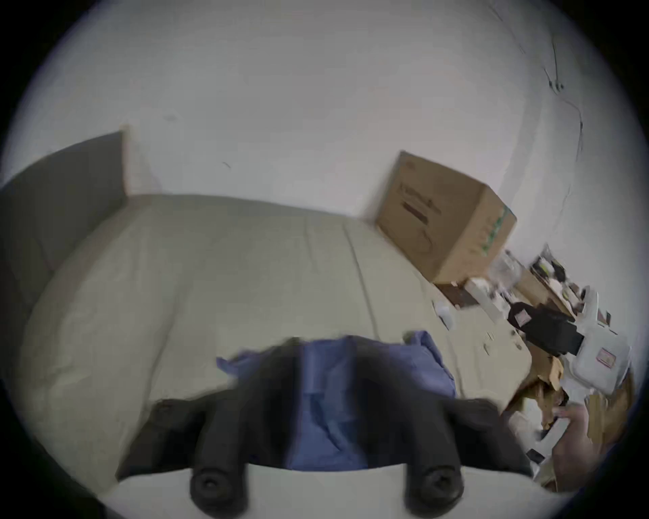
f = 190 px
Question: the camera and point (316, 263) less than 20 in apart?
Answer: no

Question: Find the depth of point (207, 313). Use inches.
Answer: Depth: 14.1 in.

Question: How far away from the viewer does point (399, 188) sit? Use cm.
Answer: Somewhere near 102.6 cm.

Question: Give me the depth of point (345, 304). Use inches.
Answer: About 20.5 in.

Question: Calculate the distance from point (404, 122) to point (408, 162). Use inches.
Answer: ~9.7 in

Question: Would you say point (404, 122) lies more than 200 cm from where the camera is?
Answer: no

